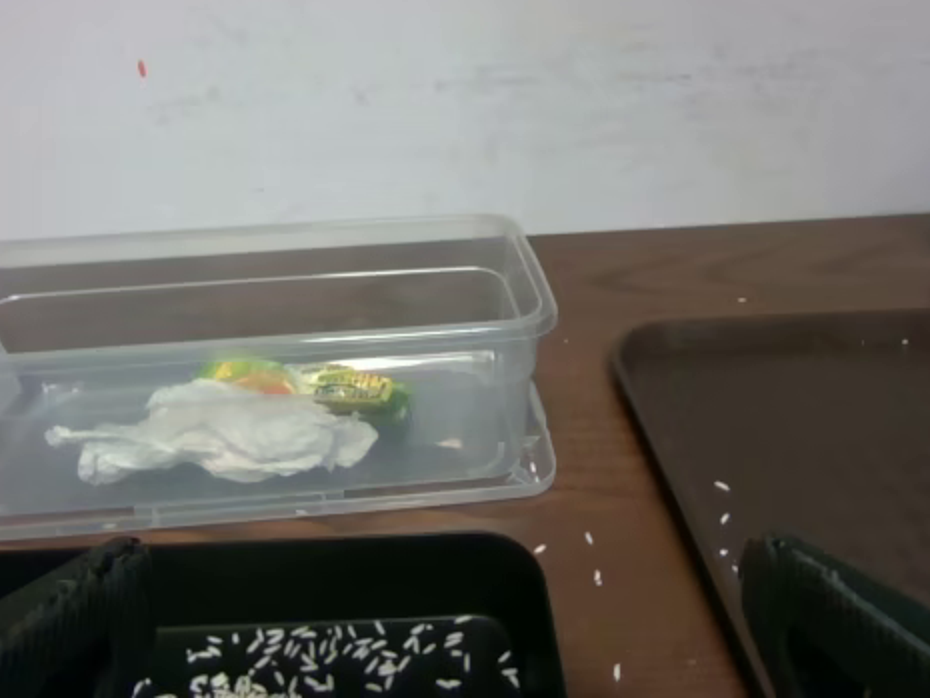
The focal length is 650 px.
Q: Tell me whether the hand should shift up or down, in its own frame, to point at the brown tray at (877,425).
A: down
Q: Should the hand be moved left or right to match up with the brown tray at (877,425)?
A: right
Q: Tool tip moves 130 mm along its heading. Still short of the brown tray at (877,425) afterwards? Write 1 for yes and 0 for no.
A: 1
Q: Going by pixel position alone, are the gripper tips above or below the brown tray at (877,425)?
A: below
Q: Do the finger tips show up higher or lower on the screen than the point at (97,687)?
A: higher
